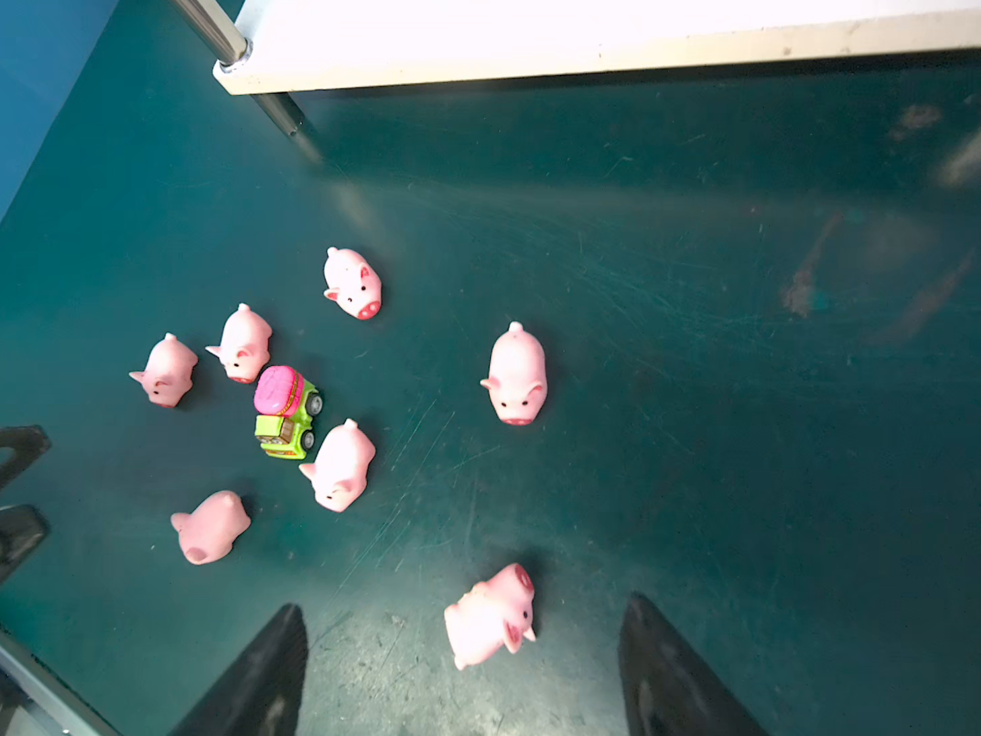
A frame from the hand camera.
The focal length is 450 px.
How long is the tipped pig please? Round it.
4 cm

